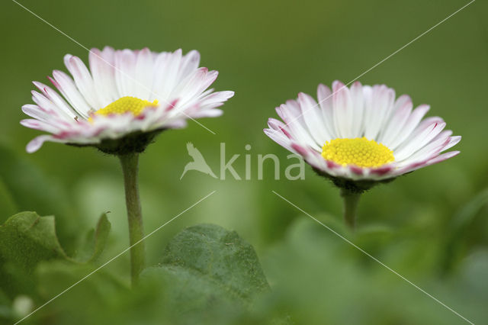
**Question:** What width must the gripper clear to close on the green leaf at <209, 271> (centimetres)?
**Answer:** 1.2cm

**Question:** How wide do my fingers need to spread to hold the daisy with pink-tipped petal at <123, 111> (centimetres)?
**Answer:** 2.2cm

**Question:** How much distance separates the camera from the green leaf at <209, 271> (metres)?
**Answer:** 0.080m

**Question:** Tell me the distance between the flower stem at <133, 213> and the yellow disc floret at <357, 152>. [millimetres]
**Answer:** 27mm

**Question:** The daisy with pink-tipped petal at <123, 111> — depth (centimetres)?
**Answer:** 8.9cm

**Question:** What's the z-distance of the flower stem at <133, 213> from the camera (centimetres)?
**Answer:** 8.5cm

